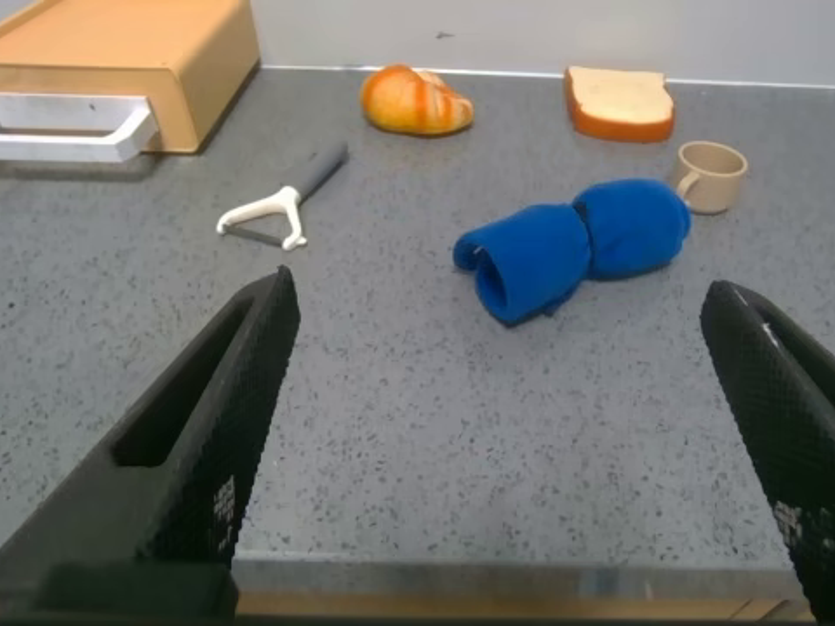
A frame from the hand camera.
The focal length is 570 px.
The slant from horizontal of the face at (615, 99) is 0°.
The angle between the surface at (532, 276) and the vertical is 33°.
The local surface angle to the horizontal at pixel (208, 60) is 90°.
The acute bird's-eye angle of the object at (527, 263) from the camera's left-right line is 18°.
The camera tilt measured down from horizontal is 44°.
